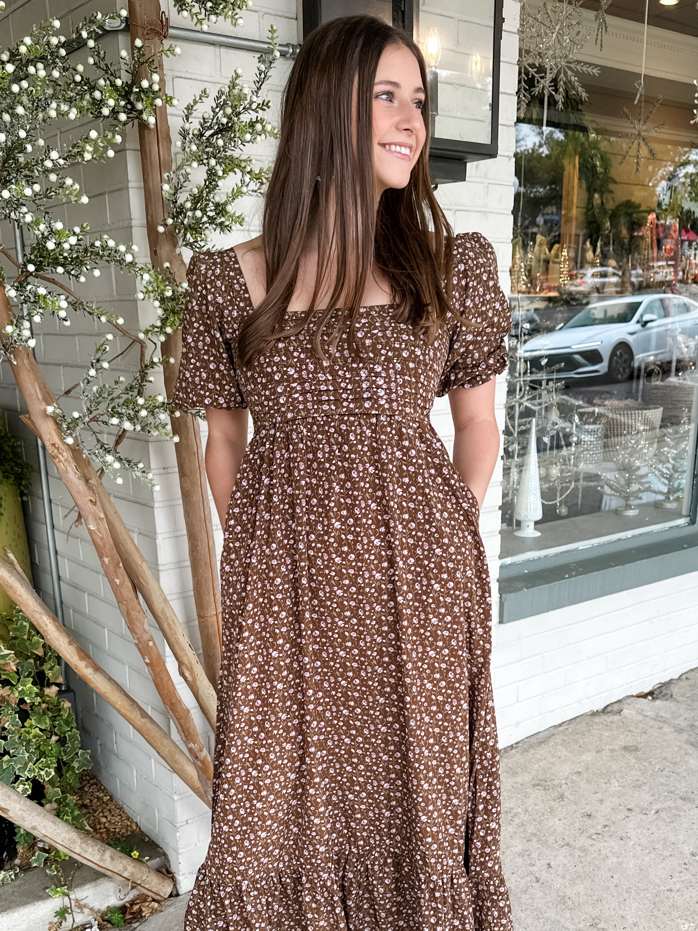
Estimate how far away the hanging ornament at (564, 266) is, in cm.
330.9
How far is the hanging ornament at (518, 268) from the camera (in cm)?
315.0
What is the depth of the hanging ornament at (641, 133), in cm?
340.6
